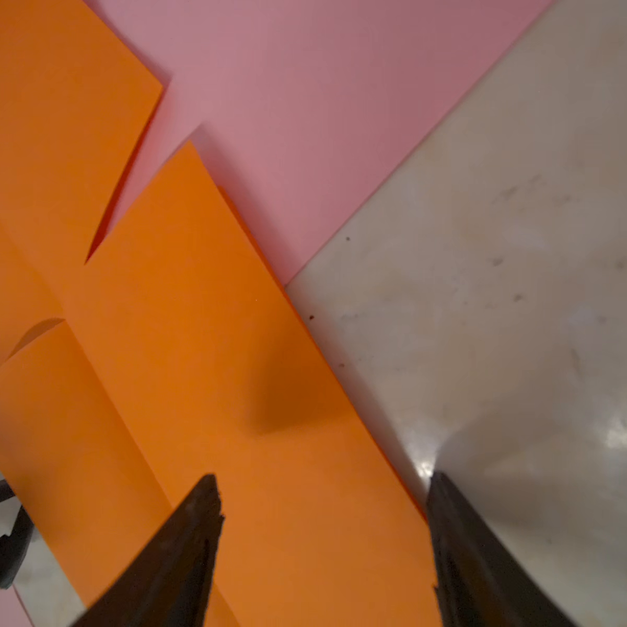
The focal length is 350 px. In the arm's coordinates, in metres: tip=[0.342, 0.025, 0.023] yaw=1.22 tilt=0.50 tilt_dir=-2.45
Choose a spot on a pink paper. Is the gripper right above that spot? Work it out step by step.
Pink paper: at (311, 90)
Spot straight below the gripper: (341, 474)
Offset right in the image ~ -0.010 m
Offset up in the image ~ 0.099 m
Image right, in the arm's axes = (cos(yaw), sin(yaw)) = (cos(1.22), sin(1.22)) = (0.344, 0.939)
Image up, in the arm's axes = (-sin(yaw), cos(yaw)) = (-0.939, 0.344)
Move = offset right * image right + offset up * image up = -0.010 * (0.344, 0.939) + 0.099 * (-0.939, 0.344) = (-0.096, 0.025) m
New position = tip + move = (0.342, 0.025) + (-0.096, 0.025) = (0.246, 0.050) m
Length of the move = sqrt((-0.096)**2 + 0.025**2) = 0.099 m
Lined up (within 0.02 m)? 0.099 >= 0.02, so no
